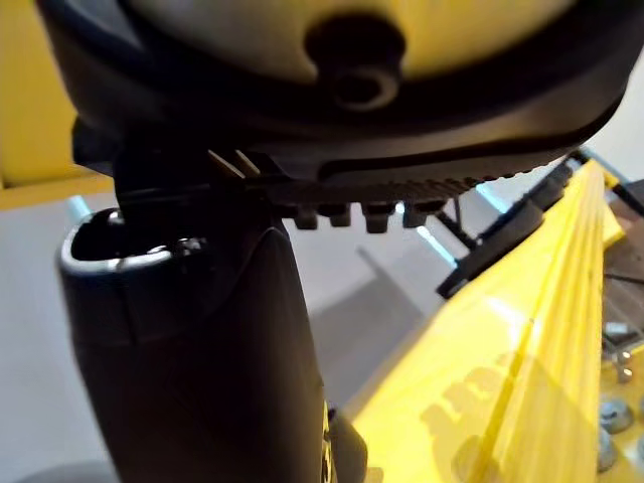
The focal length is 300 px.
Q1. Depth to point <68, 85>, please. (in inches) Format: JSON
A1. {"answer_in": 2.2}

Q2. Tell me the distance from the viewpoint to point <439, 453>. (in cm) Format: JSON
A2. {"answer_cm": 14.6}

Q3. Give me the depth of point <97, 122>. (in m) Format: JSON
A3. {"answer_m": 0.059}

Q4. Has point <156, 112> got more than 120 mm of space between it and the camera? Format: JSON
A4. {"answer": false}

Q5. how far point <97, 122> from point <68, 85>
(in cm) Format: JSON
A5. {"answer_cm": 0.7}

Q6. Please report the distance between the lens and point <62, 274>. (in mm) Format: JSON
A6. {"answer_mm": 47}

